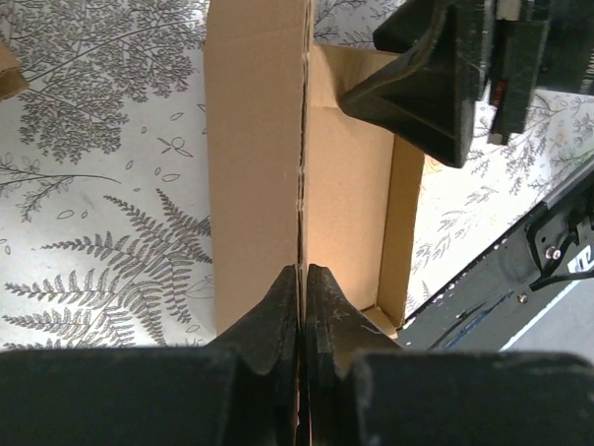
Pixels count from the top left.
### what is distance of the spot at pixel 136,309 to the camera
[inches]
10.7 inches.

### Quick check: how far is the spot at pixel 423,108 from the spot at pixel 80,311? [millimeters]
227 millimeters.

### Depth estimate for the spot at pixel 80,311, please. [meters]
0.258 meters.

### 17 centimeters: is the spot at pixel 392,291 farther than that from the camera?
Yes.

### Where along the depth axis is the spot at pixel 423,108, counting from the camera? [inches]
8.1 inches.

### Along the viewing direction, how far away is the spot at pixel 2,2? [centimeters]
19.9 centimeters.

